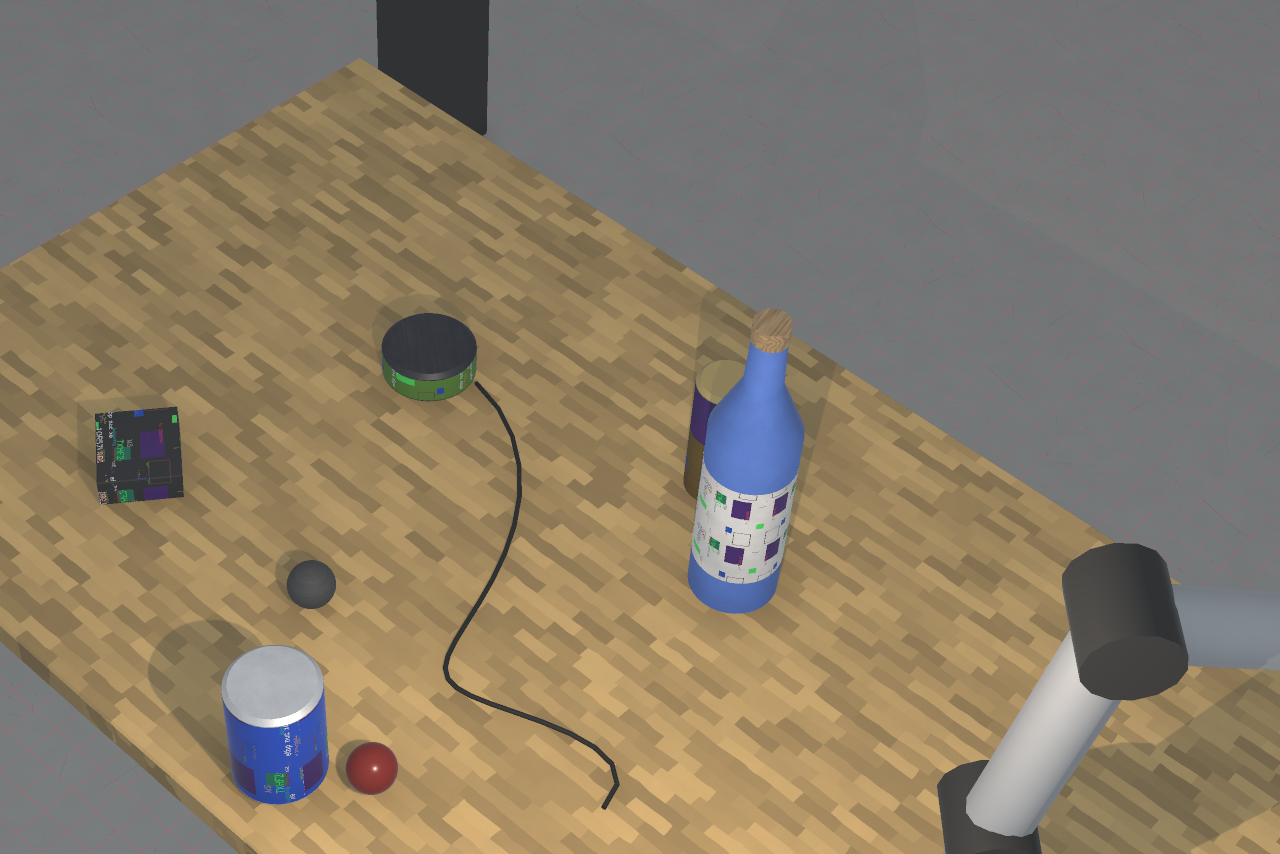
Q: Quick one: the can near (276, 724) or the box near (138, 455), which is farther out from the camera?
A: box
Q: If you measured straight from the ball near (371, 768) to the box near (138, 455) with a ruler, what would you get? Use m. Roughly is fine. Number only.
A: 0.4
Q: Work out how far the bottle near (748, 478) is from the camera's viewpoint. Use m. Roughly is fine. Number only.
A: 1.7
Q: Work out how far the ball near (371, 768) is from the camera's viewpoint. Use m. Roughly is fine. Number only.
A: 1.6
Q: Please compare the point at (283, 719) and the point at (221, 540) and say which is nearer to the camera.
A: point at (283, 719)
